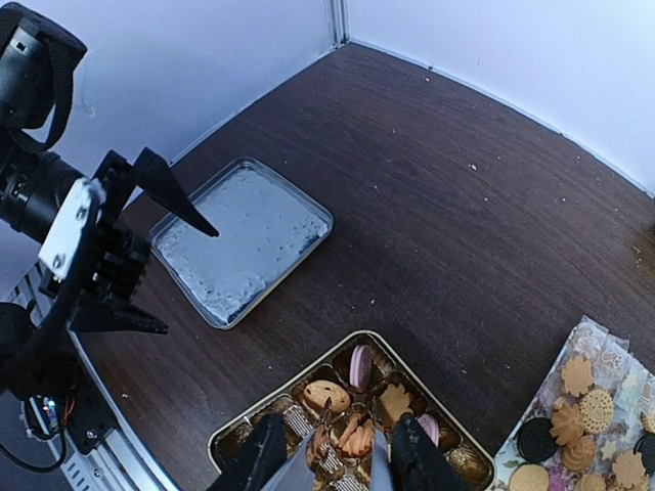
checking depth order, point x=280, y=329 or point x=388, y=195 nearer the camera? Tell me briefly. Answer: It looks like point x=280, y=329 is nearer.
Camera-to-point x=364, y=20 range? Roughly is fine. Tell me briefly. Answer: Depth: 608 millimetres.
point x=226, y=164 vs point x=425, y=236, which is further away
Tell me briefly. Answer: Point x=226, y=164 is farther.
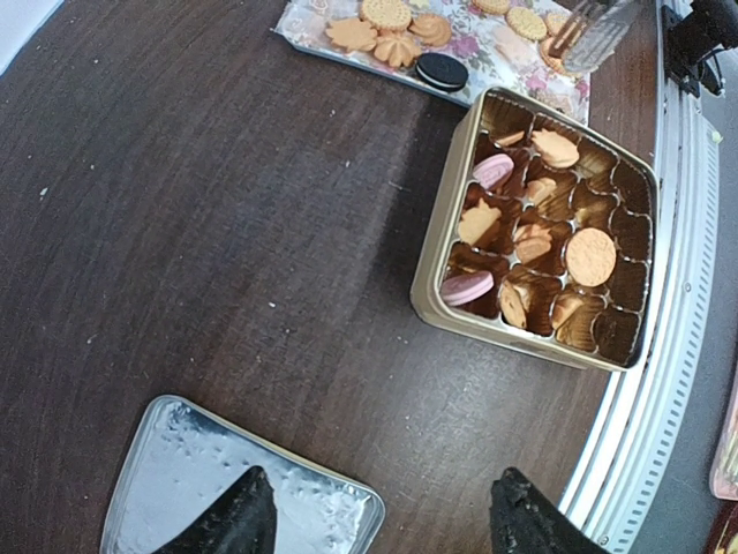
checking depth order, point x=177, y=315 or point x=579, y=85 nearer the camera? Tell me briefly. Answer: It looks like point x=177, y=315 is nearer.
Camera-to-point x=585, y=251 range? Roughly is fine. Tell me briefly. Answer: Depth: 254 millimetres.
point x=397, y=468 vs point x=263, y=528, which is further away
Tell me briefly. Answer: Point x=397, y=468 is farther.
